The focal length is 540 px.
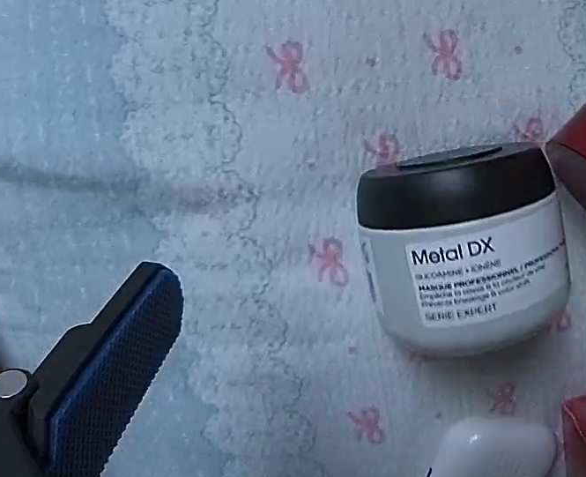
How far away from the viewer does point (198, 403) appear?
172mm

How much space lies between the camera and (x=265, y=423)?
17.2 centimetres

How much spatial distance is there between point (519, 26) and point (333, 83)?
0.059 metres

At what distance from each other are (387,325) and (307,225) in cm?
3.9

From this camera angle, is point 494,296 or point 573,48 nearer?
point 494,296

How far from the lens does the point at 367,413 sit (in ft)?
0.556

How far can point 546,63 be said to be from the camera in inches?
5.66

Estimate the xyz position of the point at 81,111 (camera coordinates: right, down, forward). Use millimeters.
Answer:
(-66, -35, 156)

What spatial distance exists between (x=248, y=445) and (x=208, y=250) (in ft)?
0.221

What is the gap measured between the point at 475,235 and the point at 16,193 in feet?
0.459

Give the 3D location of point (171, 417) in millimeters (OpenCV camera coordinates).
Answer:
(-42, 61, 174)

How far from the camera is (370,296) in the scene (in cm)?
16.1

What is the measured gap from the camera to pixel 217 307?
0.165 meters

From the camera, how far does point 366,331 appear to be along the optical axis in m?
0.164

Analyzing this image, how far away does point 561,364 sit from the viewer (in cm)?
16.3

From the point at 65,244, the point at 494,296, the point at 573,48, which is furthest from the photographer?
the point at 65,244

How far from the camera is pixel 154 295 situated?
106 millimetres

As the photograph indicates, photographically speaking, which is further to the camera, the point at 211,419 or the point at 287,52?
the point at 211,419

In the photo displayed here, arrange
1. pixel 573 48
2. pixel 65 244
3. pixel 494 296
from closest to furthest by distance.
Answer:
1. pixel 494 296
2. pixel 573 48
3. pixel 65 244

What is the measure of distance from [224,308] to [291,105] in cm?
6.4

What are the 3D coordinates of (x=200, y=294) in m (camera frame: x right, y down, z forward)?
(-0.028, 0.018, 0.164)

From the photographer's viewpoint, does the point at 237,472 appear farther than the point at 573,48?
Yes

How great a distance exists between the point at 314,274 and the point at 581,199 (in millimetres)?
84
